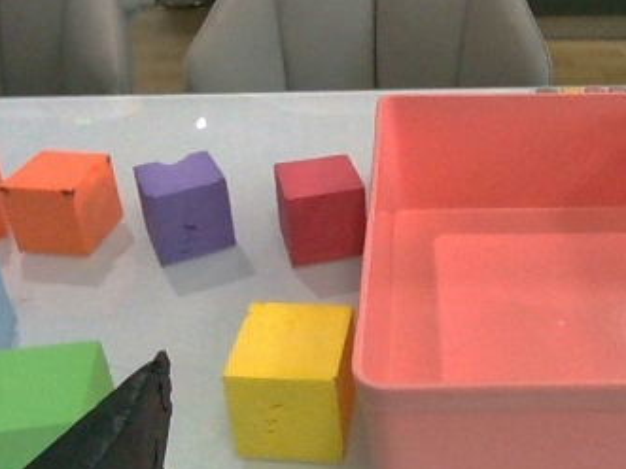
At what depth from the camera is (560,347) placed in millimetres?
484

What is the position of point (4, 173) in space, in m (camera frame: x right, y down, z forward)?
(-0.297, -0.060, 0.760)

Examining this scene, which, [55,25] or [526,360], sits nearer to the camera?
[526,360]

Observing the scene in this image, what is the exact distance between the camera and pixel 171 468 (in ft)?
1.415

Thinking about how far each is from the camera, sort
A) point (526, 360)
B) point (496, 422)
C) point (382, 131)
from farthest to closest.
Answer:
point (382, 131)
point (526, 360)
point (496, 422)

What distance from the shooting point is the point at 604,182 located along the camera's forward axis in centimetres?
60.8

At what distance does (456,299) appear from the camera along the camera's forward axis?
53.5 centimetres

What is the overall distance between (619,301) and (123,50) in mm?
771

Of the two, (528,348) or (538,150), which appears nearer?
(528,348)

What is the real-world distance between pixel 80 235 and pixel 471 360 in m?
0.317

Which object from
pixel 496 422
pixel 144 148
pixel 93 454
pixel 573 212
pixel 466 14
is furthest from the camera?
pixel 466 14

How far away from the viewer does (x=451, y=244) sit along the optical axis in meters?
0.593

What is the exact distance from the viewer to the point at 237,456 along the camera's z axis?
0.433m

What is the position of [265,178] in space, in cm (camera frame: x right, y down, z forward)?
(-4.3, -5.3, 71.3)

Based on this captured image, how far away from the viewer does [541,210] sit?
622 millimetres

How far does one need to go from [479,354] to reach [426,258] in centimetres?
11.4

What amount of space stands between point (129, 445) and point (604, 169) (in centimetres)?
58.1

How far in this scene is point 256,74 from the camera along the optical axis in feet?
3.462

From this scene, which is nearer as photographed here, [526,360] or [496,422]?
[496,422]

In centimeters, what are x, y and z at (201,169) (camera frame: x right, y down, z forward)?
(-8.6, -5.1, 59.7)

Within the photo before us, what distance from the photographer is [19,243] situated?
2.046 ft

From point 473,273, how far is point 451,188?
97mm

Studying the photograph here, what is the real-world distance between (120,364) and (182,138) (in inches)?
13.55
